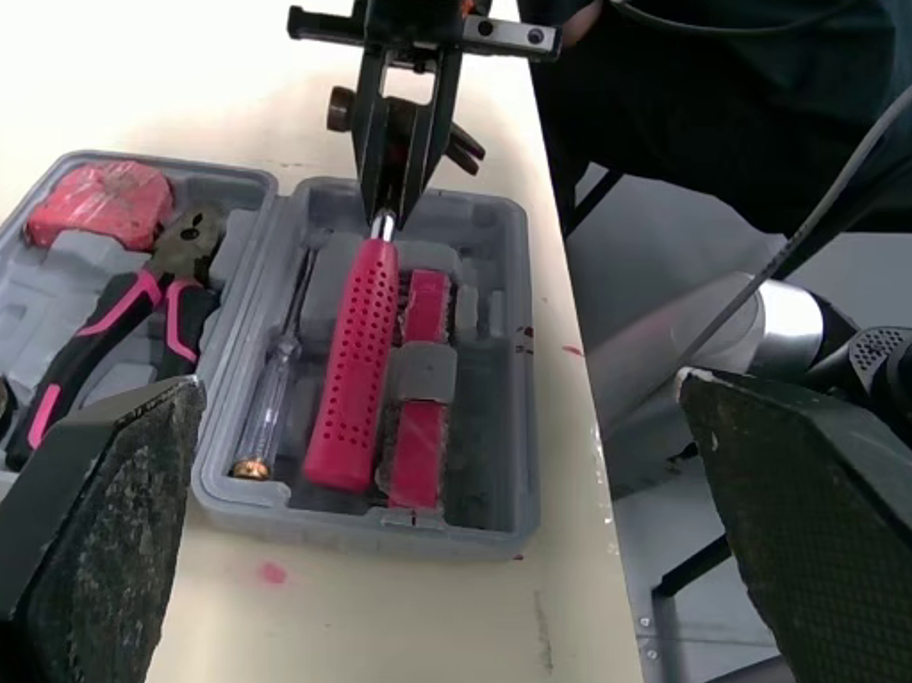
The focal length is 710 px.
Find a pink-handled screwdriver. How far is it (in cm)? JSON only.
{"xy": [338, 459], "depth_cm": 22.8}
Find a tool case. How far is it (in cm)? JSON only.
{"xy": [16, 298], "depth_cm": 29.1}
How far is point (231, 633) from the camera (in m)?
0.21
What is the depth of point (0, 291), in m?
0.29
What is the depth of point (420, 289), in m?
0.30
